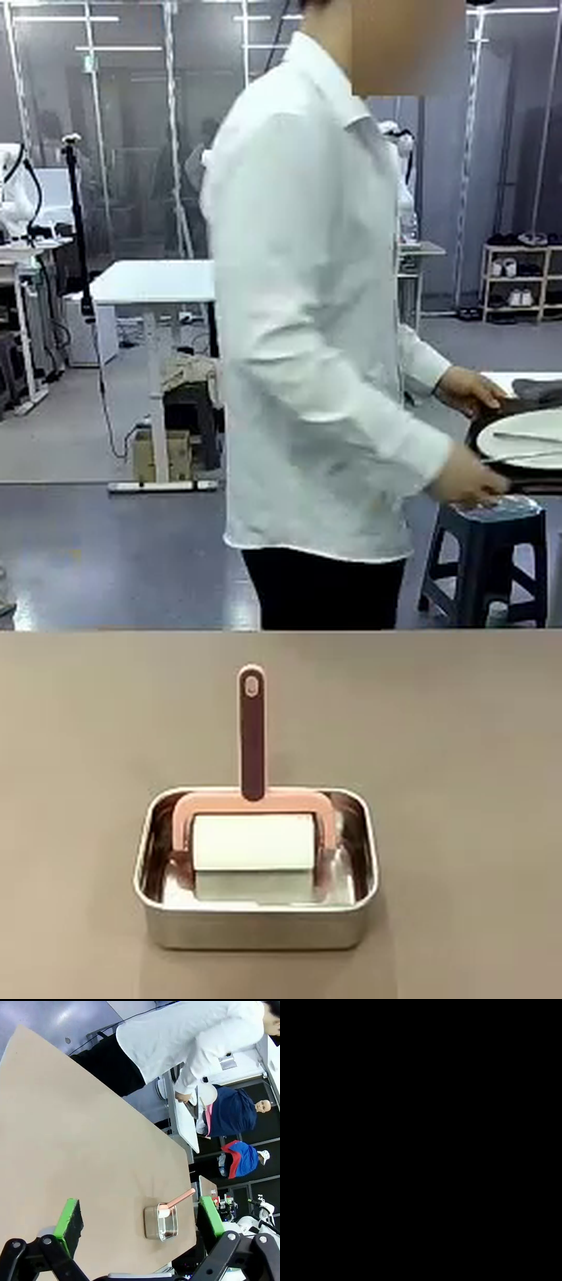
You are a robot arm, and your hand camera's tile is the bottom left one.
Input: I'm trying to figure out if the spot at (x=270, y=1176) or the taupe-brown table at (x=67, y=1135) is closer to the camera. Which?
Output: The taupe-brown table at (x=67, y=1135).
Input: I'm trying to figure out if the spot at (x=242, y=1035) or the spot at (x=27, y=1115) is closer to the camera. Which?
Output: The spot at (x=27, y=1115).
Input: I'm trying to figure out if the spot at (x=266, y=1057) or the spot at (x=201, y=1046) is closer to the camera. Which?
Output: The spot at (x=201, y=1046).
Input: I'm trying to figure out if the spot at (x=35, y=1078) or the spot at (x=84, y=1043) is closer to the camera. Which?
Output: The spot at (x=35, y=1078).
